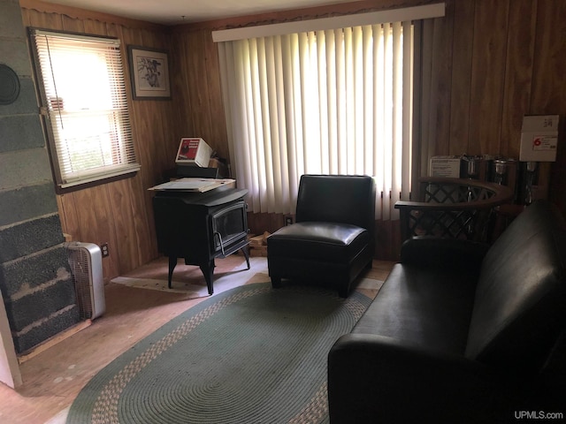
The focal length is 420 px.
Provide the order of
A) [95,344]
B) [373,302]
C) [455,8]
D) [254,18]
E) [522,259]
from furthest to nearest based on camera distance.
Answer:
[254,18] → [455,8] → [95,344] → [373,302] → [522,259]

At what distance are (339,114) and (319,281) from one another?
4.76 feet

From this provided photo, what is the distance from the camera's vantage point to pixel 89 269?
2.78 meters

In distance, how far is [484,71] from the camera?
312 cm

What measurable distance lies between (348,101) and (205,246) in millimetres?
1689

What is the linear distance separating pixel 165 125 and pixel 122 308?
1861 mm

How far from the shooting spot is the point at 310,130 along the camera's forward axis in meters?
3.74

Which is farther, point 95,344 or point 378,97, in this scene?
point 378,97

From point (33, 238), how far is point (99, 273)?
50 centimetres

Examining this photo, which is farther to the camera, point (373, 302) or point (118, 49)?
point (118, 49)

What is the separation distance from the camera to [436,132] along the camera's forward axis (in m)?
3.37

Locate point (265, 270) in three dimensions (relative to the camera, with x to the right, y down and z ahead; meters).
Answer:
(-0.15, 0.51, 3.65)

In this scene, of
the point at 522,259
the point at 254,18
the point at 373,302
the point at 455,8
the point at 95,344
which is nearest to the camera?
the point at 522,259

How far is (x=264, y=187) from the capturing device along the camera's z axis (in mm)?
4043

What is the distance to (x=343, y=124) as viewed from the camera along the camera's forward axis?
3.60 metres

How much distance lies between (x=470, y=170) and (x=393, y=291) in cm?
156

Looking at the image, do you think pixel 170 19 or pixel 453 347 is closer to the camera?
pixel 453 347

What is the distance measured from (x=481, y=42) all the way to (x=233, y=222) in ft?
7.59

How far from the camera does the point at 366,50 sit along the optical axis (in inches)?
133

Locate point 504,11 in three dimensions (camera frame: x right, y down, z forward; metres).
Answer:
(1.56, -1.41, 2.97)

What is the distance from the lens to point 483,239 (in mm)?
2836

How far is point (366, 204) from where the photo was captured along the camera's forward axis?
3.29 m

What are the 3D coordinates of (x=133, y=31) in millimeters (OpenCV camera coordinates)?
(-1311, -1582, 3695)
